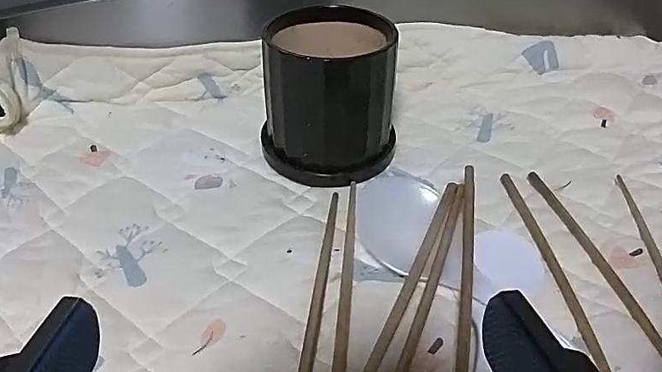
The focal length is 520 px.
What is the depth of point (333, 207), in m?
0.387
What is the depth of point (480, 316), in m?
0.294
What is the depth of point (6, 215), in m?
0.387
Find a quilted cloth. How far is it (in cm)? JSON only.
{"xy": [120, 185], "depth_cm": 41.7}
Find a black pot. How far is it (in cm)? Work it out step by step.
Location: (328, 131)
Edge pixels: (266, 95), (392, 96)
Size in pixels = √((392 − 266)² + (96 − 95)²) = 126 px
Physical size ≈ 9.4 cm
Depth = focal length × physical size / size in pixels = 520 × 9.4 / 126 = 38.8 cm
